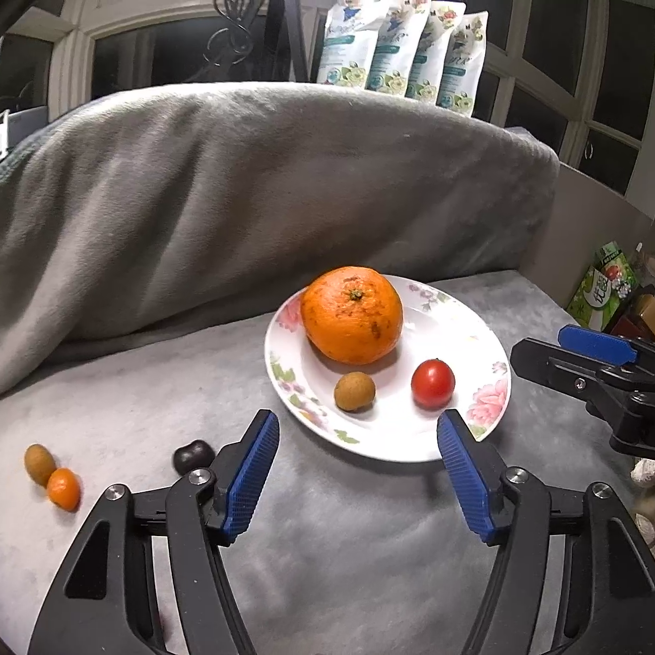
Which way would a fan aimed from the brown longan at the dark cherry at (193, 455) push the air, left or right as seen by the camera? left
Would cropping away the left half of this picture keep the red cherry tomato at (433, 383) in view? yes
Suppose the red cherry tomato at (433, 383) is dragged straight away from the dark cherry at (193, 455). Which way does it move in the camera's view, right or left? right
